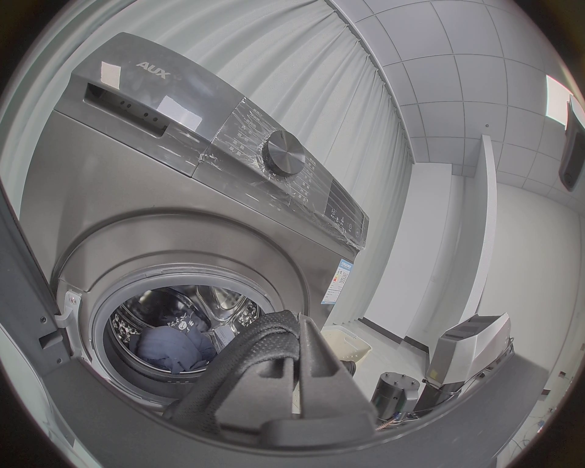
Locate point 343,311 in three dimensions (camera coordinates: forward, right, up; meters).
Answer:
(1.606, 0.576, -0.885)

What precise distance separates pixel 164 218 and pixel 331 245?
0.863 ft

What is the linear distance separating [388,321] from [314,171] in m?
2.454

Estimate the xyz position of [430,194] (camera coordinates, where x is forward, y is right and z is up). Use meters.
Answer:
(2.024, 2.249, 0.623)

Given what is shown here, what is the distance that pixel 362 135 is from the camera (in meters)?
1.146

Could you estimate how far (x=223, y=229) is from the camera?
18.3 centimetres

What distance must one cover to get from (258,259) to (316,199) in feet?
0.410

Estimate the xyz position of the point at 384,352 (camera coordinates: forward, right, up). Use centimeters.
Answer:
(129.0, 100.0, -130.0)

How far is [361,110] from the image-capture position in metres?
1.096

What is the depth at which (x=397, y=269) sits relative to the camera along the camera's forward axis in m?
2.020

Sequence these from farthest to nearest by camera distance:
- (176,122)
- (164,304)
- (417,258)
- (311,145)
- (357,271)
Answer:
(417,258) → (357,271) → (311,145) → (164,304) → (176,122)

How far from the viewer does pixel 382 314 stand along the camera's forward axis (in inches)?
75.35

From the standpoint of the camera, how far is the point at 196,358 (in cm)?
30.6

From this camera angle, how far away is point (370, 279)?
182.9 cm

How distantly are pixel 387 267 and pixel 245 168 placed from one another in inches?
99.60

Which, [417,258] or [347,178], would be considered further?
[417,258]

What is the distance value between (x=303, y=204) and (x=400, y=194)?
244.4 cm

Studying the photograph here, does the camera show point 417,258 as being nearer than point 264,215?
No

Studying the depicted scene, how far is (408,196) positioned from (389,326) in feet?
6.819

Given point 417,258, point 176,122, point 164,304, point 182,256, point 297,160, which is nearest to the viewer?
point 176,122

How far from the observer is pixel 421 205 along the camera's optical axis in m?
2.082

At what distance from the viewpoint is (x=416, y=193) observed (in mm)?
2184
